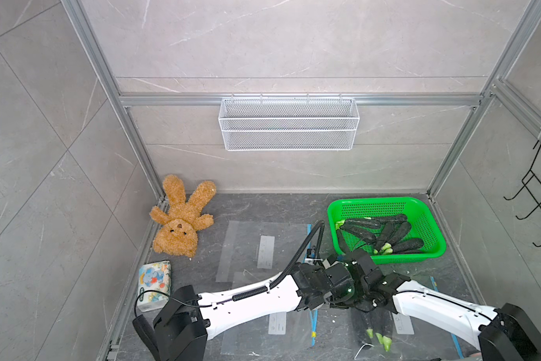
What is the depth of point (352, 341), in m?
0.829
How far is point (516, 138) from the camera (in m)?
0.843
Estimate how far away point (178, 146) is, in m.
1.087
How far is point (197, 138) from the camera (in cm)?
106.3
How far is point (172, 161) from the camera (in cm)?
114.5
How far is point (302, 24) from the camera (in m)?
0.780
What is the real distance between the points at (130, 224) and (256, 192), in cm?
49.9
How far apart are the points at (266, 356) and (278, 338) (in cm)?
6.1
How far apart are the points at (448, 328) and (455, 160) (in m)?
0.819
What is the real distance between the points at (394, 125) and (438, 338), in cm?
71.7
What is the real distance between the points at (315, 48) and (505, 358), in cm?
84.4
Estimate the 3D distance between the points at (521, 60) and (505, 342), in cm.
83.3
